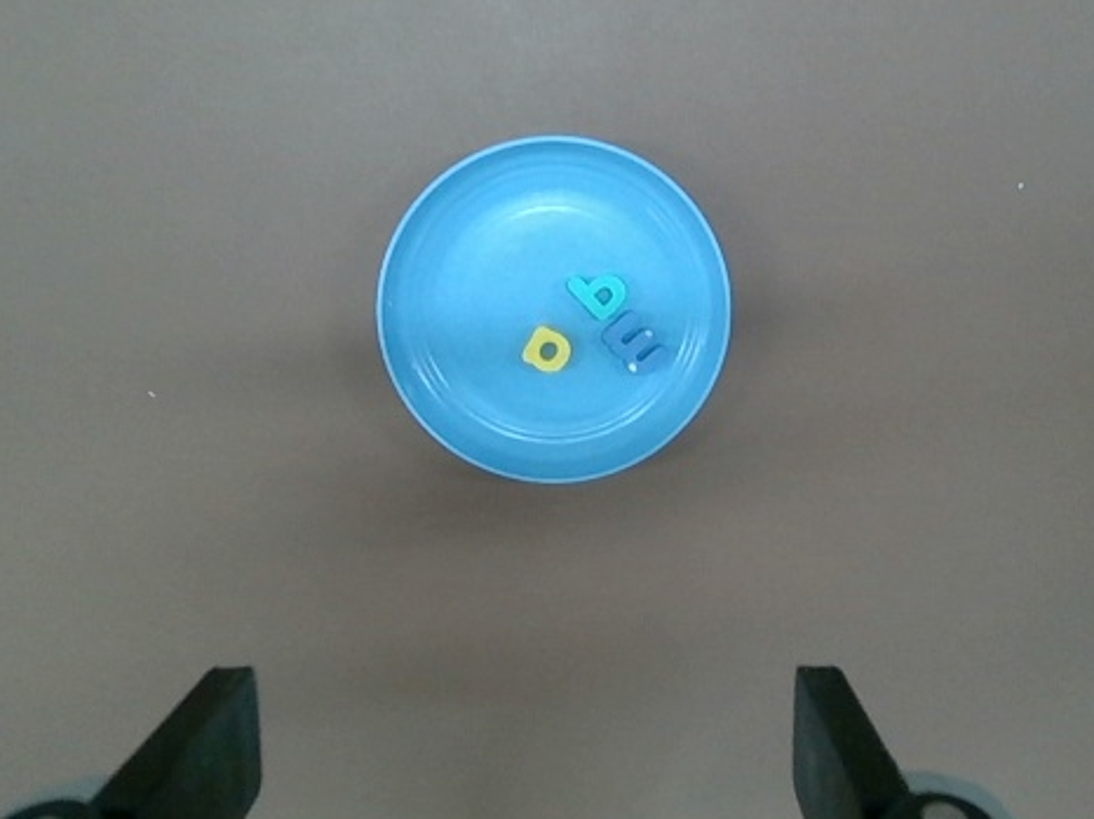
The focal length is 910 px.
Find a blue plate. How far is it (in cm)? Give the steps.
Position in the image: (557, 287)
Edge pixels: (379, 309), (728, 309)
Apparent size = 728 - 379 = 349 px
Actual size ≈ 19.7 cm
Depth = focal length * actual size / apparent size = 910 * 19.7 / 349 = 51.4 cm
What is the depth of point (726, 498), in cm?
56.7
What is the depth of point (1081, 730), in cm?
62.1
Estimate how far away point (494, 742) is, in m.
0.592
